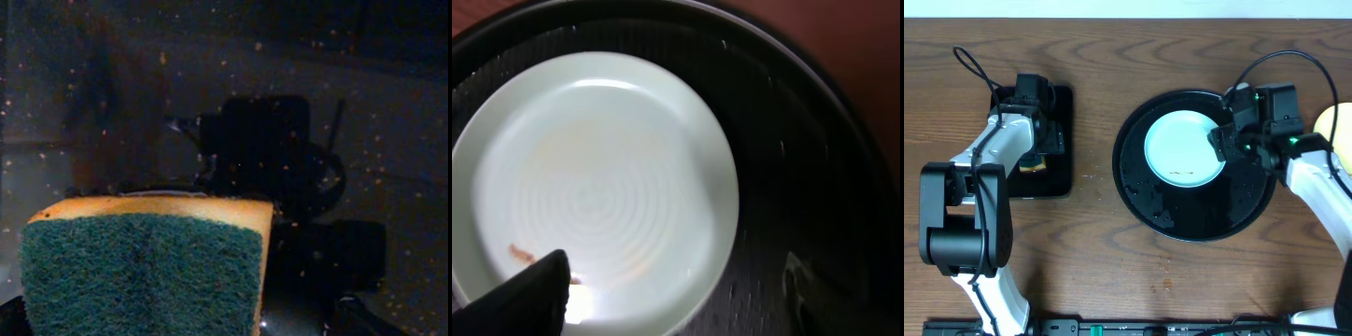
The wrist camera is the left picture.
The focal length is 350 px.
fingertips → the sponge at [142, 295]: 2.4 centimetres
